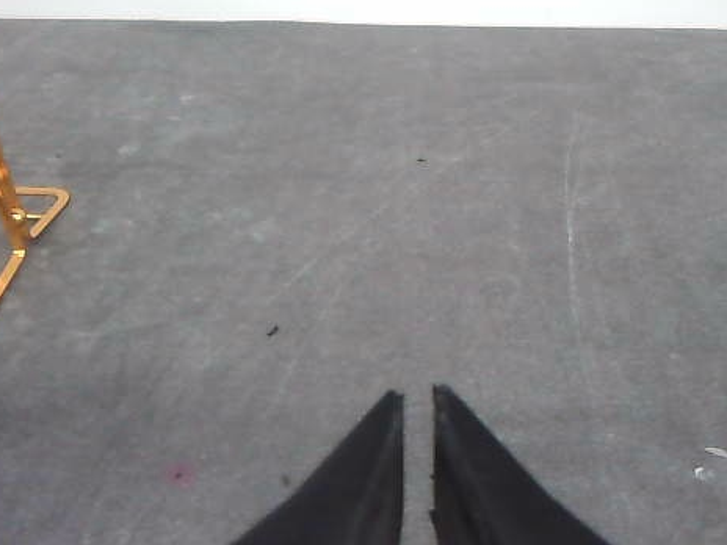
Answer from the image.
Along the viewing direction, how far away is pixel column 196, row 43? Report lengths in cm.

63.4 cm

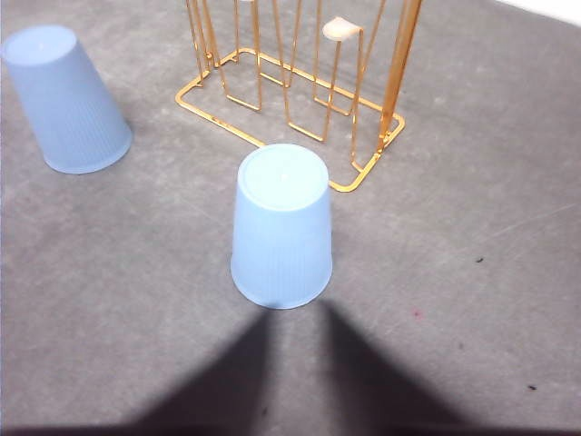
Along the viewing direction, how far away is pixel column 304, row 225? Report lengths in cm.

25.5 cm

